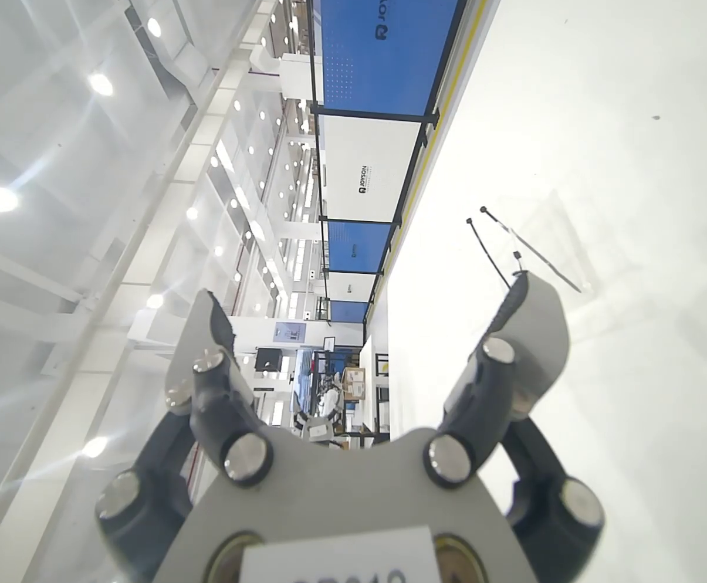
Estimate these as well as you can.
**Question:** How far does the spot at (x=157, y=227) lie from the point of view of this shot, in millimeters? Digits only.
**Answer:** 4079

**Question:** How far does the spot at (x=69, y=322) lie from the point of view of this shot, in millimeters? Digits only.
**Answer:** 3337

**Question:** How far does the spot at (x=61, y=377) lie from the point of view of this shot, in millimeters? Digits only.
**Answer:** 3376

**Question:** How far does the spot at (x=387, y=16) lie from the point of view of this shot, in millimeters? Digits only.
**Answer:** 1613

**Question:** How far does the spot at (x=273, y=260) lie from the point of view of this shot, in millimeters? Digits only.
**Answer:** 6216

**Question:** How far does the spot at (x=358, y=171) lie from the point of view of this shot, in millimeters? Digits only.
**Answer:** 2710

